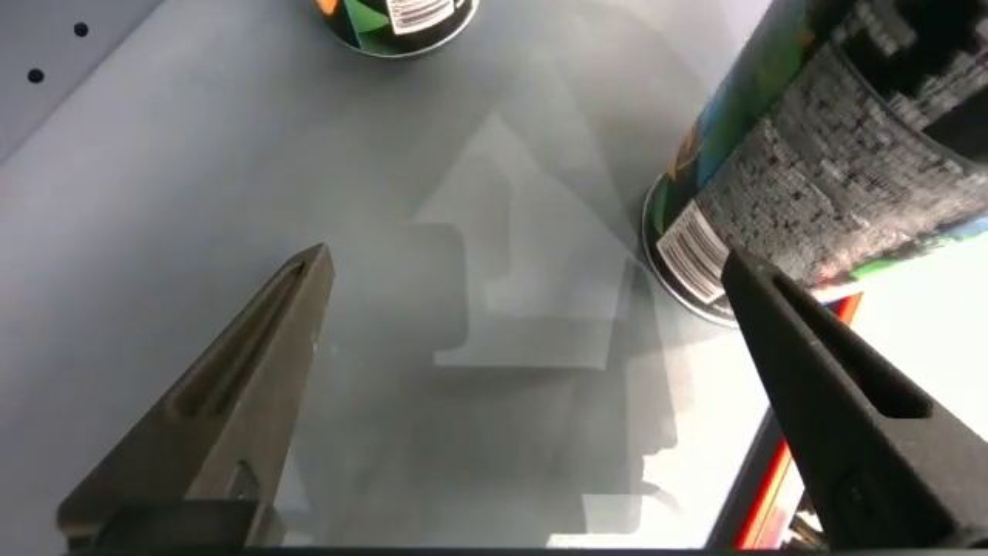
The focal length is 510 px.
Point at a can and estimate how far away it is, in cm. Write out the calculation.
Position in the image: (386, 28)
Endpoints: (331, 29), (463, 29)
Apparent size = 463 − 331 = 132 px
Actual size ≈ 5.2 cm
Distance from the camera = focal length × actual size ÷ apparent size = 510 × 5.2 ÷ 132 = 20.1 cm
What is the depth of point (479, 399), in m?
0.17
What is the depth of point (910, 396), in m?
0.08
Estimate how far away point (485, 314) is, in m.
0.18
